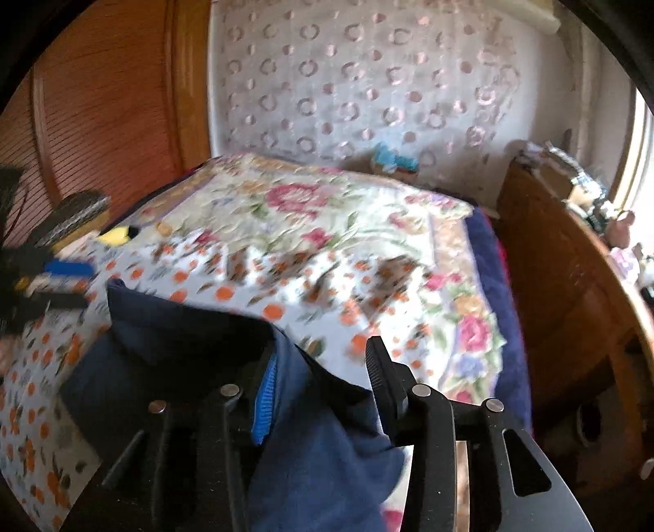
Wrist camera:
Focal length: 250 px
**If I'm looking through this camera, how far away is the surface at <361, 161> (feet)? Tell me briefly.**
It's roughly 5.9 ft from the lens.

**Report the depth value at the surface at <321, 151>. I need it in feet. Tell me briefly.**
Maybe 6.0 ft.

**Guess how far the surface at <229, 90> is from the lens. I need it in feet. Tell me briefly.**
5.1 ft.

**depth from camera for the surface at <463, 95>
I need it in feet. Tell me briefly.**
3.9 ft from the camera.

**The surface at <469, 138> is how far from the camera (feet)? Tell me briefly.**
Roughly 4.6 ft from the viewpoint.

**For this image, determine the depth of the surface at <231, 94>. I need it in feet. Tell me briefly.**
The camera is 5.2 ft from the surface at <231, 94>.

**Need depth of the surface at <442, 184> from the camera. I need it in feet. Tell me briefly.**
The surface at <442, 184> sits about 5.6 ft away.

